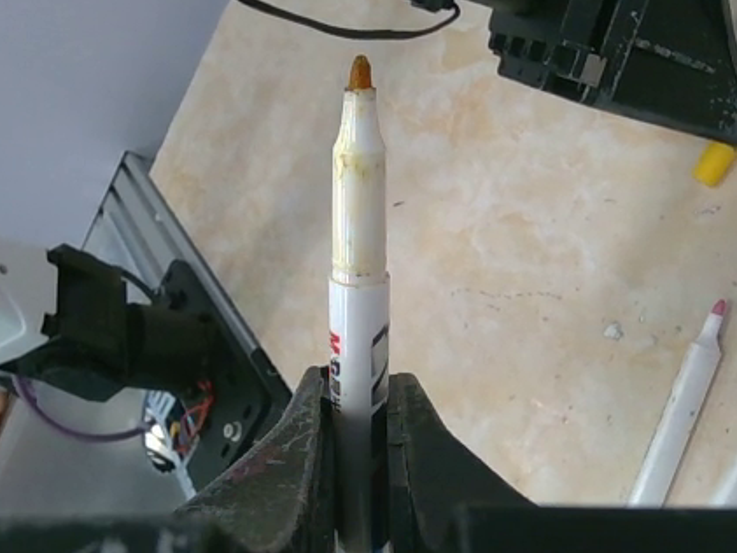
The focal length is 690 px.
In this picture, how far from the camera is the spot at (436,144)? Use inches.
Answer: roughly 16.1 in
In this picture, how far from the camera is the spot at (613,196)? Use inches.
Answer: roughly 12.4 in
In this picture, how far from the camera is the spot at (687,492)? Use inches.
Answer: roughly 10.4 in
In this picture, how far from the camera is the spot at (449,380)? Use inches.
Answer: roughly 14.3 in
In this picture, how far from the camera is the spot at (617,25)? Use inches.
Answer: roughly 8.5 in
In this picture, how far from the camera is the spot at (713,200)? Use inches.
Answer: roughly 11.1 in
